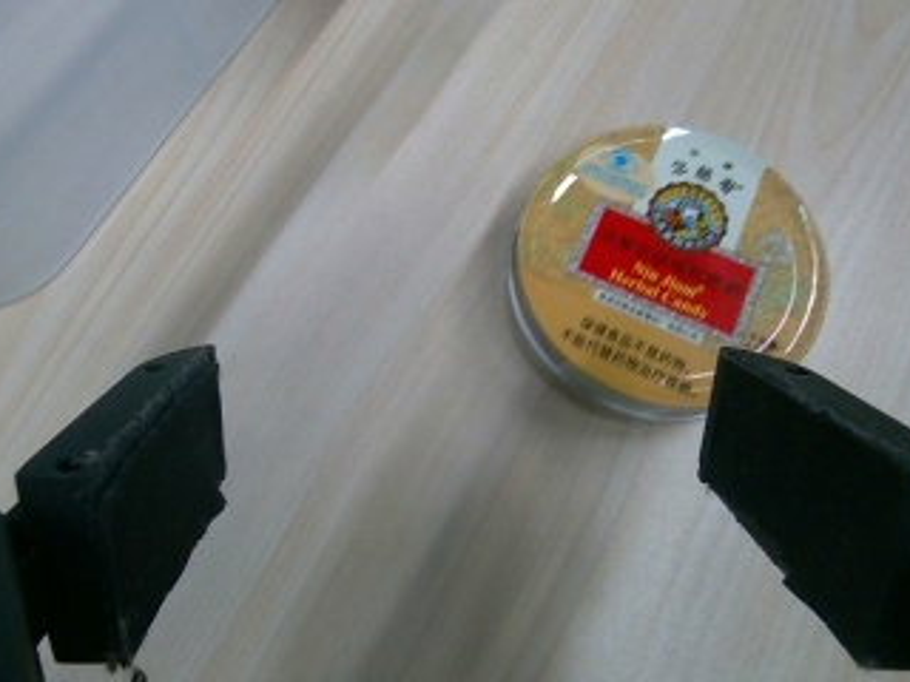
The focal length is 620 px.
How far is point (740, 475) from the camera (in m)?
0.09
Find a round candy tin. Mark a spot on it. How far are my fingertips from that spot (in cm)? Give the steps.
Where the fingertips would meet: at (462, 382), depth ≈ 11.4 cm
Round candy tin: at (672, 268), depth ≈ 13.9 cm
Forward = object depth - fingertip depth = 13.9 - 11.4 = 2.5 cm
Right of the fingertips ≈ 5.0 cm
Down from the fingertips ≈ -2.4 cm
Distance = √(forward² + right² + down²) = √(2.5² + 5.0² + (-2.4)²) = 6.1 cm
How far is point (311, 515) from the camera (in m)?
0.15
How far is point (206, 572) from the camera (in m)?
0.15
